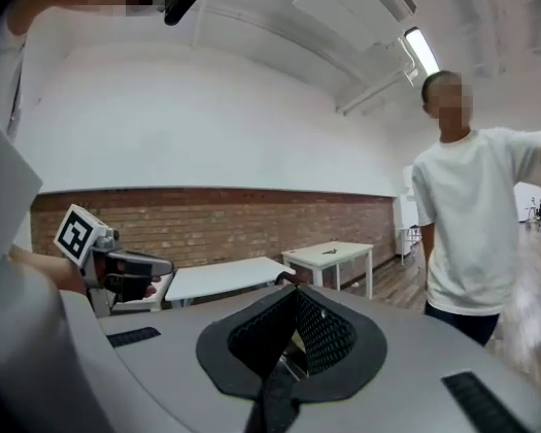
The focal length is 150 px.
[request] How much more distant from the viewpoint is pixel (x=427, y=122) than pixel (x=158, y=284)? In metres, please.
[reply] Relative to pixel (x=158, y=284), pixel (x=427, y=122) is further back by 0.93 metres.
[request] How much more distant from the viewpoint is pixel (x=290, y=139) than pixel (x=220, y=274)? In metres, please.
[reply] Relative to pixel (x=220, y=274), pixel (x=290, y=139) is further back by 0.52 metres.
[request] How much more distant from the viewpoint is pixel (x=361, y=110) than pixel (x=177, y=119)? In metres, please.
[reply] Relative to pixel (x=177, y=119), pixel (x=361, y=110) is further back by 1.07 metres.
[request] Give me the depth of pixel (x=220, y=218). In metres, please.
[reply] The depth of pixel (x=220, y=218) is 1.42 metres.
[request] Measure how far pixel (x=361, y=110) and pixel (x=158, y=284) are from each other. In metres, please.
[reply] The 3D distance between pixel (x=361, y=110) and pixel (x=158, y=284) comes to 3.61 metres.
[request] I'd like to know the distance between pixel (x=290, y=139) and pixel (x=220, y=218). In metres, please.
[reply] The distance of pixel (x=290, y=139) from pixel (x=220, y=218) is about 1.10 metres.
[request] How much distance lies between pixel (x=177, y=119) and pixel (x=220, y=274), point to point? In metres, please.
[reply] The estimated distance from pixel (x=220, y=274) to pixel (x=177, y=119) is 1.32 metres.
